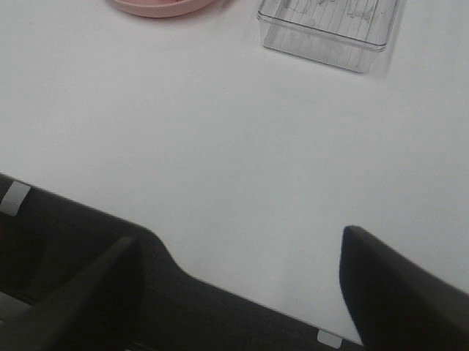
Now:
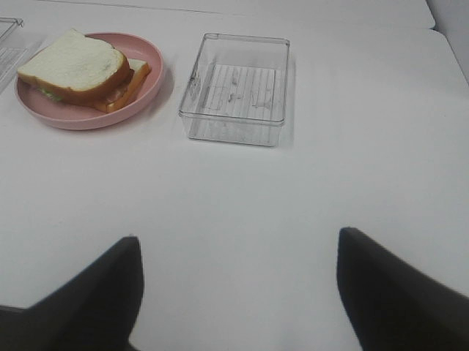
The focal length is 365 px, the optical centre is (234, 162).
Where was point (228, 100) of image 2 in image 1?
[318, 2]
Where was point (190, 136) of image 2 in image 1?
[264, 44]
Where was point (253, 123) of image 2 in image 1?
[345, 42]
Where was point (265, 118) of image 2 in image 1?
[360, 35]
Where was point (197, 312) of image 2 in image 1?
[240, 244]
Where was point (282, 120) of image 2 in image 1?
[383, 44]
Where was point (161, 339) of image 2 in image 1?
[201, 262]
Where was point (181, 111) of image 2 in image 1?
[260, 12]
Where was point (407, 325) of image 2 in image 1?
on the gripper
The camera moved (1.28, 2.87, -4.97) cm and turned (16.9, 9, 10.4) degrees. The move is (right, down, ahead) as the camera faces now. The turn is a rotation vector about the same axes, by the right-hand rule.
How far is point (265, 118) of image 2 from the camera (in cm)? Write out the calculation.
Match in image 1: (360, 35)
Lens distortion: small
Without the rotation = (360, 35) rotated by (-16.9, -9, -10.4) degrees = (280, 136)
Shift in y = 136 − 118 = 18 px
Pixels from centre = 136 − 162 = -26 px
Depth = (focal length × move down − pixels from centre × move ahead) / shift = (365 × 2.87 − (-26) × (-4.97)) / 18 = (1047.55 − 129.22) / 18 = 918.33 / 18 = 51.0 cm
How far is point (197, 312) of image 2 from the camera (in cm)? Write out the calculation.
Match in image 1: (240, 244)
Lens distortion: small
Without the rotation = (240, 244) rotated by (-16.9, -9, -10.4) degrees = (207, 372)
Shift in y = 372 − 312 = 60 px
Pixels from centre = 372 − 162 = 210 px
Depth = (focal length × move down − pixels from centre × move ahead) / shift = (365 × 2.87 − 210 × (-4.97)) / 60 = (1047.55 − (-1043.7)) / 60 = 2091.25 / 60 = 34.9 cm
